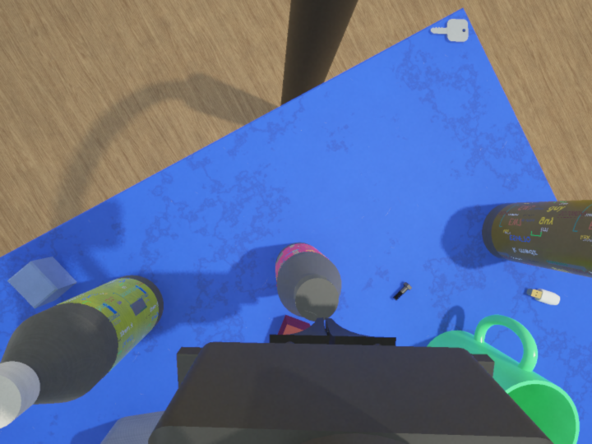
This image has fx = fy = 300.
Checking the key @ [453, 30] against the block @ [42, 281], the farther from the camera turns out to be the key.
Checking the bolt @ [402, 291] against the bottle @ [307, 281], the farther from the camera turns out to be the bolt.
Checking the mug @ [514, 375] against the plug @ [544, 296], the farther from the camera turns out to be the plug.
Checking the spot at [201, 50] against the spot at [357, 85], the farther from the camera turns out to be the spot at [201, 50].
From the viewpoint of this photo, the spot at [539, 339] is 0.359 meters away.
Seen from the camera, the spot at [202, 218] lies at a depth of 0.321 meters.
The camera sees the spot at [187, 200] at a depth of 0.319 meters.
